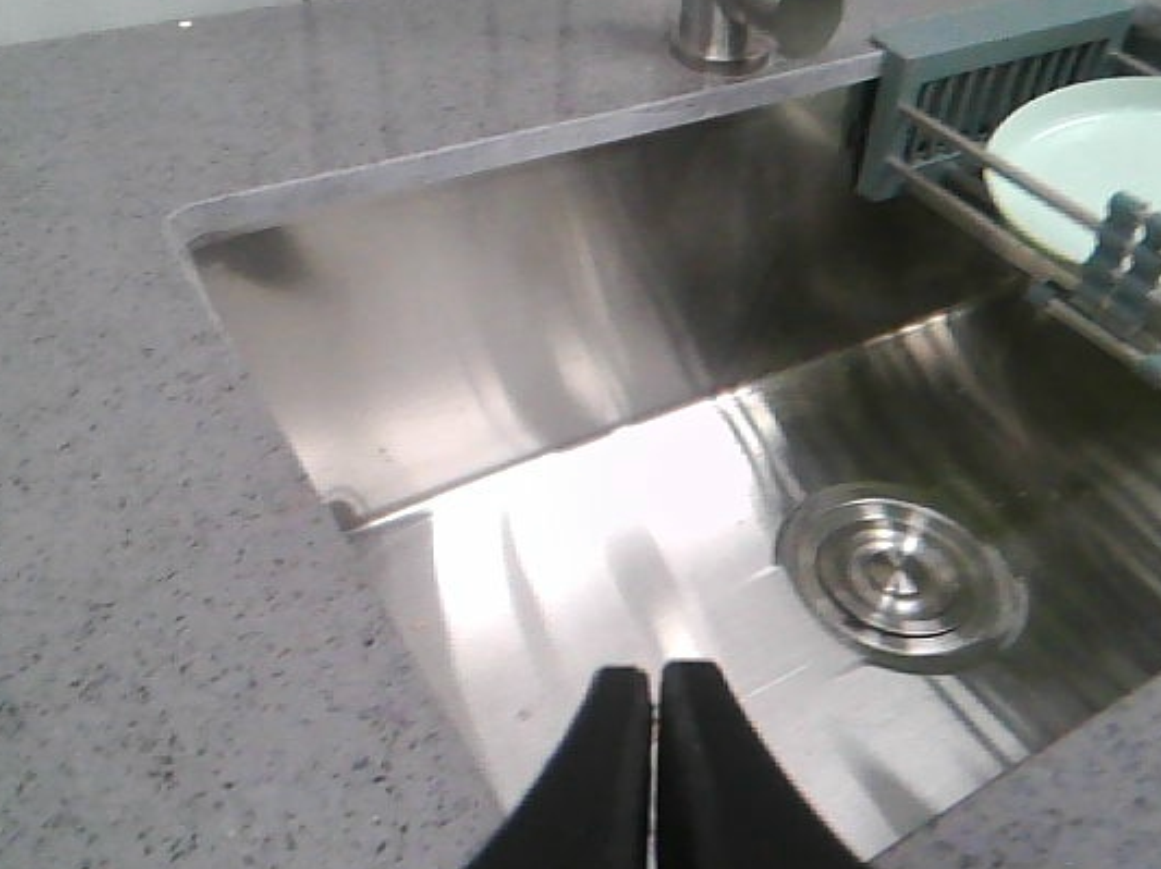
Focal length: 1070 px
In the picture, is moving to the drain from the centre a move away from or towards the right edge?
[A] away from
[B] towards
-> B
If I poke the drain on its left side, will it slide toward the centre of the photo?
[A] yes
[B] no
-> B
